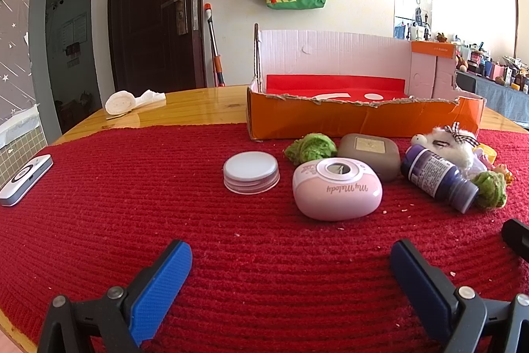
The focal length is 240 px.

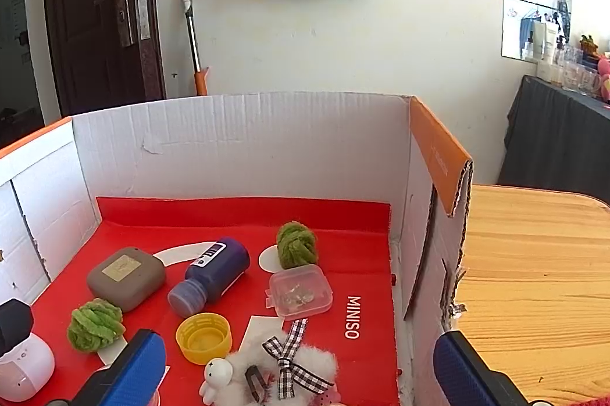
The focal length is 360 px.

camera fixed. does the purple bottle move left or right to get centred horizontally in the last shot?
right

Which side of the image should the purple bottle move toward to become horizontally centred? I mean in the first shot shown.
left

